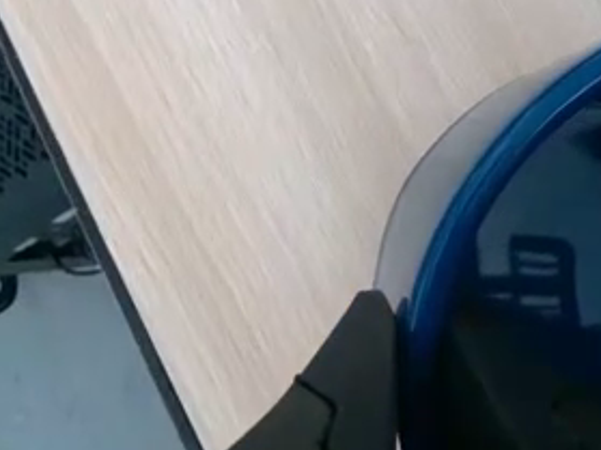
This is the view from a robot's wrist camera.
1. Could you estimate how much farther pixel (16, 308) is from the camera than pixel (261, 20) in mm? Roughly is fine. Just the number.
1113
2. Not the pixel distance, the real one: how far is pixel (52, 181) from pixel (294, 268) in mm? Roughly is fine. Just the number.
546
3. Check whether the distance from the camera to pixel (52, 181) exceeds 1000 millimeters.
no
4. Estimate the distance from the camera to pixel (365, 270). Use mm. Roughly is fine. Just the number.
202
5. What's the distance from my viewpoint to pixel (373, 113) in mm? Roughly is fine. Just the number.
201
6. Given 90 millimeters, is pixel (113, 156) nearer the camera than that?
no
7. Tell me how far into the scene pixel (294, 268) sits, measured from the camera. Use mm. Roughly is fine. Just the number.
207
